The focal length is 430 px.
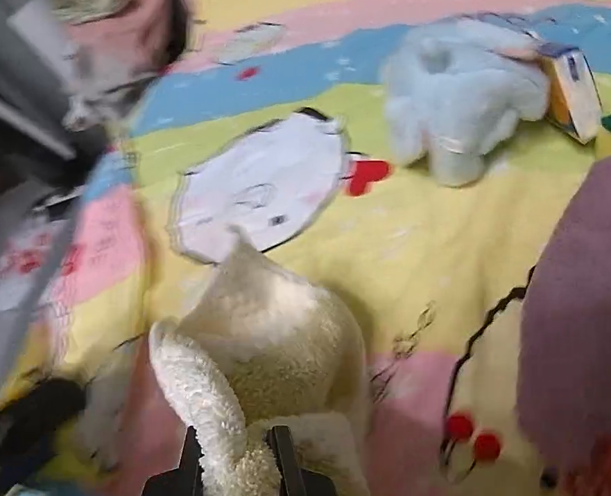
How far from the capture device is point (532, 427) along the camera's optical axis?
0.443ft

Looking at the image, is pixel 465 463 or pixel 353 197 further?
pixel 353 197

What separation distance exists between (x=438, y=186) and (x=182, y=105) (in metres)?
0.322

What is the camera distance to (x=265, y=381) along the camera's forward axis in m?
0.154

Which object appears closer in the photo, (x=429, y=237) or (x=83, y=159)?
(x=429, y=237)

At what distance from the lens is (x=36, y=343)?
282 mm

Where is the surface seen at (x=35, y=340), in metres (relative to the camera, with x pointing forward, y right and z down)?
(0.283, -0.211, 0.067)

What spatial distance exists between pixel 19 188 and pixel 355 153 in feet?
7.284

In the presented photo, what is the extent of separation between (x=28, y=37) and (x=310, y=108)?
0.990m

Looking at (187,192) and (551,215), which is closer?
(551,215)

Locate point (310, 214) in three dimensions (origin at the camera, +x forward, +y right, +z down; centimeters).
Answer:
(28.0, 0.3, -2.2)

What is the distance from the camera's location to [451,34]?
0.207 metres

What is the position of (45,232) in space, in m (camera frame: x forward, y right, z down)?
(1.086, -0.746, -0.073)

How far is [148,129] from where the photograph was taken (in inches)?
17.91

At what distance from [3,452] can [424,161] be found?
10.58 inches

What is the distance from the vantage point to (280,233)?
10.99 inches

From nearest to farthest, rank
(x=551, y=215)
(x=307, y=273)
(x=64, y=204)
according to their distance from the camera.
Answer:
(x=551, y=215)
(x=307, y=273)
(x=64, y=204)

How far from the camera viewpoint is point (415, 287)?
0.705ft

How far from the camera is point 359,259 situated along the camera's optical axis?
242 mm

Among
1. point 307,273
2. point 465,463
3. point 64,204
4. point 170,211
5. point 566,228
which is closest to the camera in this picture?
point 465,463

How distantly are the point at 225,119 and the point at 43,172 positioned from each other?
1.099m

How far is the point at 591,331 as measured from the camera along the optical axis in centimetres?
13.5

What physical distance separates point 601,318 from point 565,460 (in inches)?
2.17
